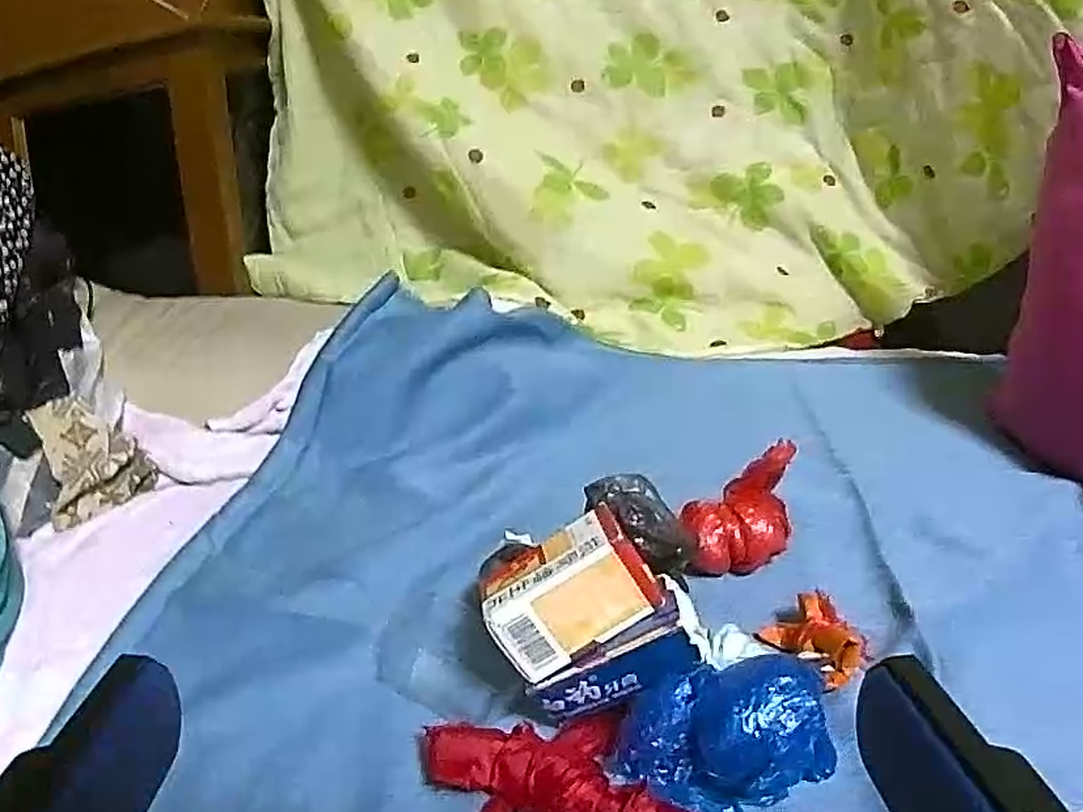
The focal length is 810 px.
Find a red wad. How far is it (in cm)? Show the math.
Location: (728, 527)
Opposite edges: (726, 485), (775, 557)
Span in pixels = √((775 − 726)² + (557 − 485)²) = 87 px
Physical span ≈ 5.9 cm
Depth = focal length × physical span ÷ span in pixels = 810 × 5.9 ÷ 87 = 54.9 cm
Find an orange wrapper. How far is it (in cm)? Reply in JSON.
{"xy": [816, 630], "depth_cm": 42.6}
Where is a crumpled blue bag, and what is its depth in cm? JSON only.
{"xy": [728, 728], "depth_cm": 34.1}
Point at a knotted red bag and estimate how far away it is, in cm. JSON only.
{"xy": [582, 794], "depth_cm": 33.2}
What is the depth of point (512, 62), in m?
1.029
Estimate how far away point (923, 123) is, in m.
0.858
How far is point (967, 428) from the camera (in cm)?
68.8
